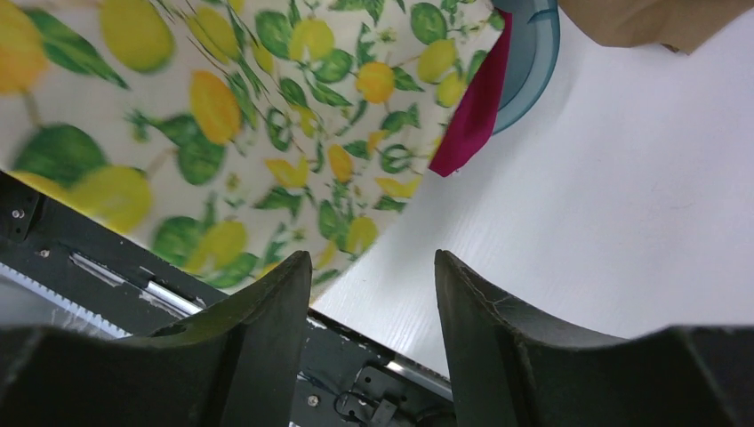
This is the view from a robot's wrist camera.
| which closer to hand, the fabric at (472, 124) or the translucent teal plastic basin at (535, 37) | the fabric |
